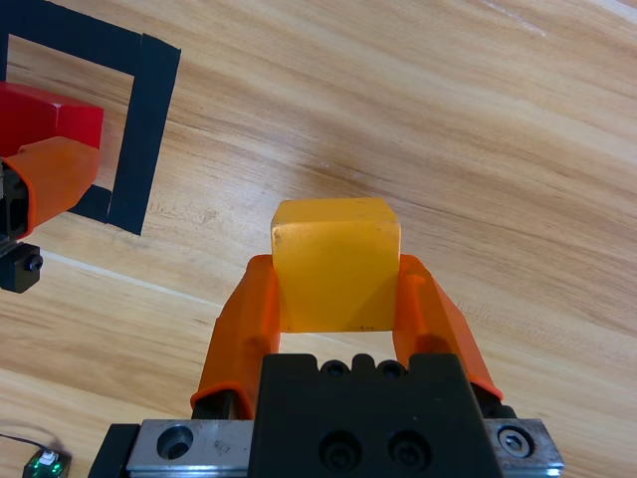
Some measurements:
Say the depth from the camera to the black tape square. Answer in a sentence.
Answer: The camera is 19.4 centimeters from the black tape square.
